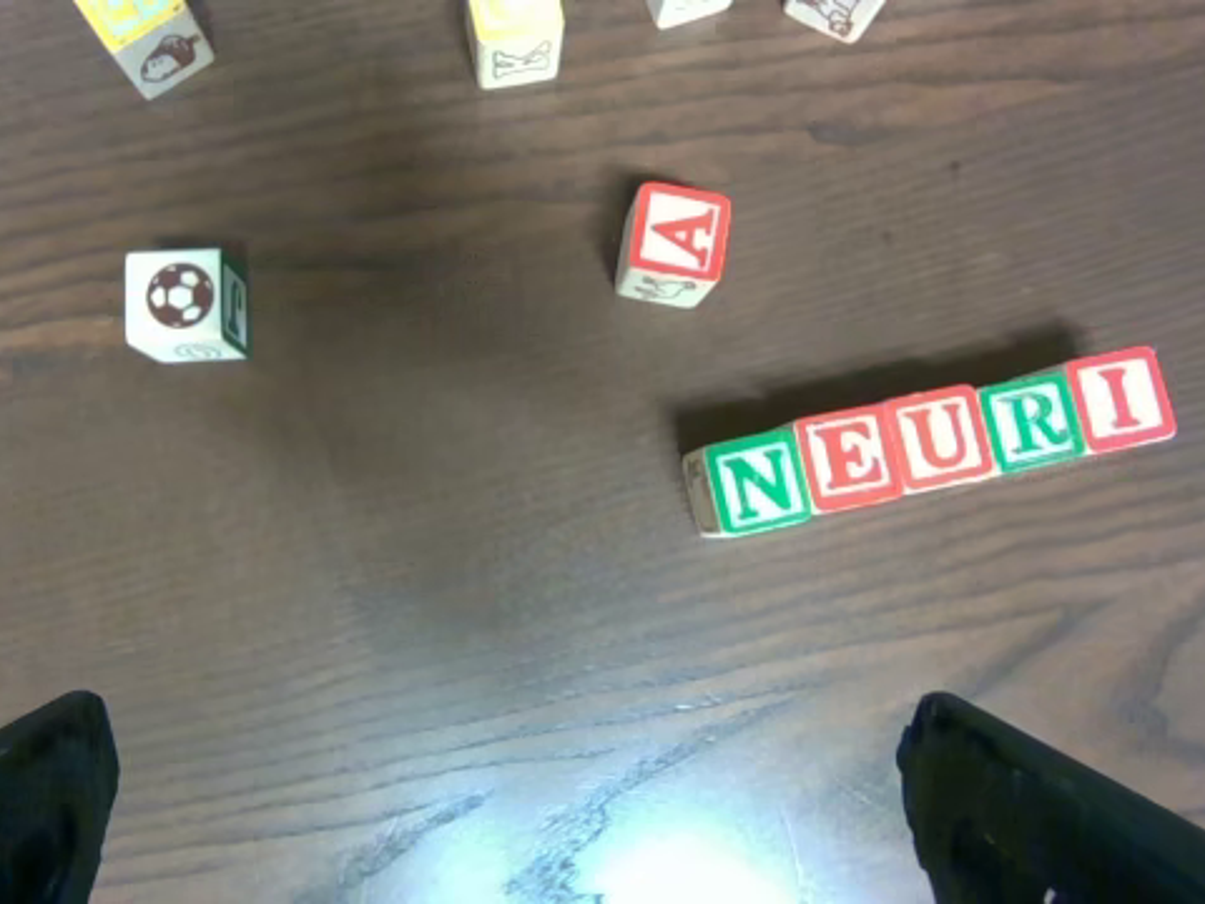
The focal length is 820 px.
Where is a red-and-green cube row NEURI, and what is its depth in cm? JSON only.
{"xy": [960, 435], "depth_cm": 25.7}
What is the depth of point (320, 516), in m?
0.280
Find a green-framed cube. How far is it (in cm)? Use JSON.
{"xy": [1033, 418], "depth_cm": 25.7}
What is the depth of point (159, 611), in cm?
27.5
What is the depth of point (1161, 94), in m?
0.303
